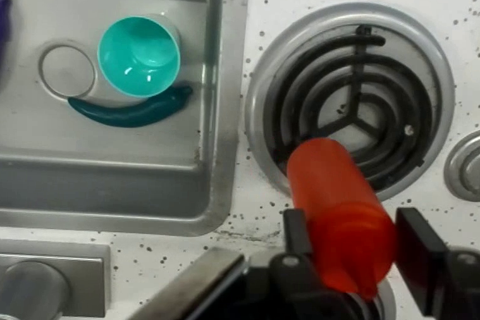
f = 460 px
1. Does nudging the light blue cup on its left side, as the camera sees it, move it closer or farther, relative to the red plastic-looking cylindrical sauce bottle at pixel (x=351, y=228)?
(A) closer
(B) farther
A
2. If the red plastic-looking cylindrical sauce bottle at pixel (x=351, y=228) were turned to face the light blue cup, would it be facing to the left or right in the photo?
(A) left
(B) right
A
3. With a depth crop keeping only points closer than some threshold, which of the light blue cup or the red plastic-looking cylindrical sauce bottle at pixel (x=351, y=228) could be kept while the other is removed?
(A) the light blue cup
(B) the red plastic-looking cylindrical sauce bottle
B
